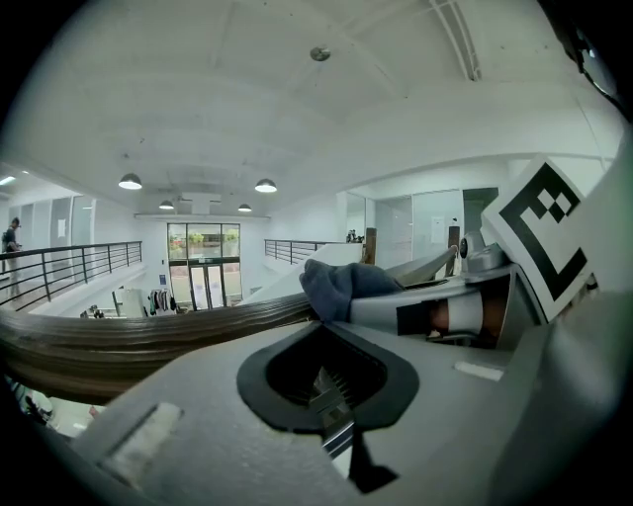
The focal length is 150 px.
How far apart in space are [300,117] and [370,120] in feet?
4.644

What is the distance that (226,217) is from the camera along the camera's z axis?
6.229 meters

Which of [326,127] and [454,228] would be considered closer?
[454,228]

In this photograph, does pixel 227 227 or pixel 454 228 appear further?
pixel 227 227

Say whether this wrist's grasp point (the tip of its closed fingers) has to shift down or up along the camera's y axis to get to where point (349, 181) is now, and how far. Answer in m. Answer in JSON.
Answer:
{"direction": "up", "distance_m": 1.372}

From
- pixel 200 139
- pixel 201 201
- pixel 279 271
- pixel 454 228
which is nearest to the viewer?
pixel 454 228

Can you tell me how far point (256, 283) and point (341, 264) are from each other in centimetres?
641.7

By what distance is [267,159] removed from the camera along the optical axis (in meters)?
3.806

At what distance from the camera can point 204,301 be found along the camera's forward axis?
595.9 centimetres

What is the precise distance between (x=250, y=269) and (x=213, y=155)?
5471 millimetres

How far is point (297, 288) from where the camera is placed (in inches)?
72.50

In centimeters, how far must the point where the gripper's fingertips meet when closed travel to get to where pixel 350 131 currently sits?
360.6

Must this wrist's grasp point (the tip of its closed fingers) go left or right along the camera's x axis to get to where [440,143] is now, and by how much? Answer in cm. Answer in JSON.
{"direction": "right", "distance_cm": 165.8}

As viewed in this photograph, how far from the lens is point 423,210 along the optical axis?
3322mm

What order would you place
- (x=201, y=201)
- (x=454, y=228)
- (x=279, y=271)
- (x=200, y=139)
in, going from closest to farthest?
(x=454, y=228), (x=200, y=139), (x=201, y=201), (x=279, y=271)

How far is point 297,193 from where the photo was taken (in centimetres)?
438.6

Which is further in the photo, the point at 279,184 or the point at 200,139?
the point at 279,184

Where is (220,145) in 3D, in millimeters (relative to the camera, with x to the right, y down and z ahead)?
(-2475, -2584, 2934)

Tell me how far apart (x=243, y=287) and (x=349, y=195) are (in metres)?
6.569

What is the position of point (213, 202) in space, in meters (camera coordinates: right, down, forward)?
(-3.895, -1.690, 4.757)

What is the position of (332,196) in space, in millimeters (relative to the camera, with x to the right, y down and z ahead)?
(380, -1292, 3619)

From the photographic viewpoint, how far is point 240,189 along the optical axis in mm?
5279

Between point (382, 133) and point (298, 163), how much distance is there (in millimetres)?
2700

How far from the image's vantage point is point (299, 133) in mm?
2963

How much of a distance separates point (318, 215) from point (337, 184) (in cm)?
120.0

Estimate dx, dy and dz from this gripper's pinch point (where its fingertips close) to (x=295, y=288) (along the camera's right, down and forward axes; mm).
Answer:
(-292, 463, 1718)

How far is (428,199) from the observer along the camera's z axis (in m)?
3.182
